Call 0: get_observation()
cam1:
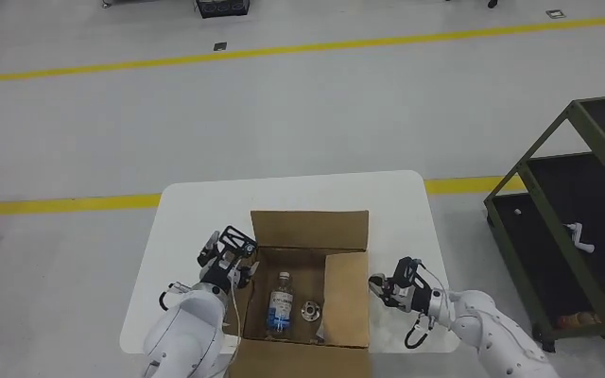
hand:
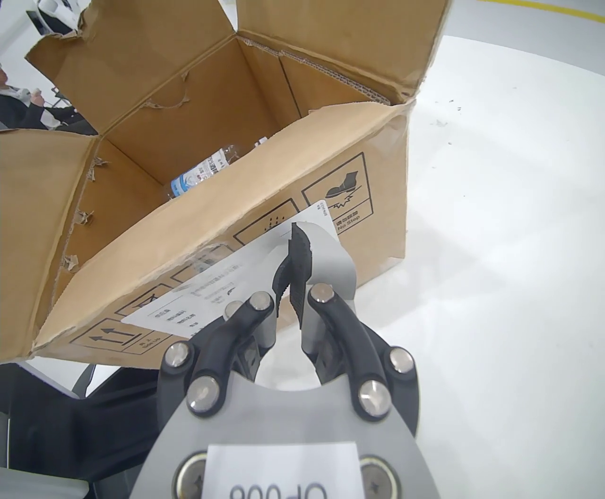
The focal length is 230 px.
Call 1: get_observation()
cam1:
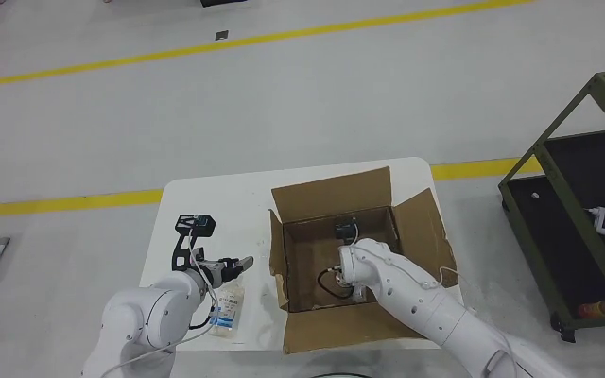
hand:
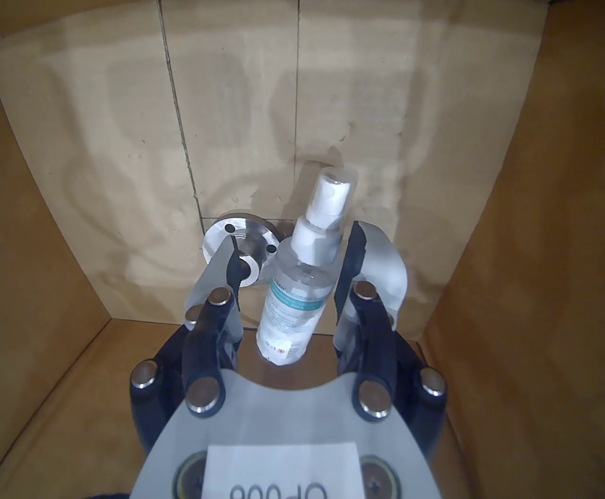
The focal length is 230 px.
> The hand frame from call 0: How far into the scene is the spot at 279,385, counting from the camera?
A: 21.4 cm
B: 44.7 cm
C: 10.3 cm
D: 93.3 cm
A
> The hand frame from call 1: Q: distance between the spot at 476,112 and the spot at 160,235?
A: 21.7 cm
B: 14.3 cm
A
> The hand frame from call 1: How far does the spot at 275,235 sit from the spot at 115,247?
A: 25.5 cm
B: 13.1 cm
B
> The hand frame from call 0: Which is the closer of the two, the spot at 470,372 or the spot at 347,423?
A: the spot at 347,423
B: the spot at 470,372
A
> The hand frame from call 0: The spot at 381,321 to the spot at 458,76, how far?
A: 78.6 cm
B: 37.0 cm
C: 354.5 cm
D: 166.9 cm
B
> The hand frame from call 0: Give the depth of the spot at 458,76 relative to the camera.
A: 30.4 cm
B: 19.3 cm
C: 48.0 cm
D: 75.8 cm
A
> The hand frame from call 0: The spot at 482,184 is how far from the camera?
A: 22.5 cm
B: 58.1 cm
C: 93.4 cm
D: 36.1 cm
A
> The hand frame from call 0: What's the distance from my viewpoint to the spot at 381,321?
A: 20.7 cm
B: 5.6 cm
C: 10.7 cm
A
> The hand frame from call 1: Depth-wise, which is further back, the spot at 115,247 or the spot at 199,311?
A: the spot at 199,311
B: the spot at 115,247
B
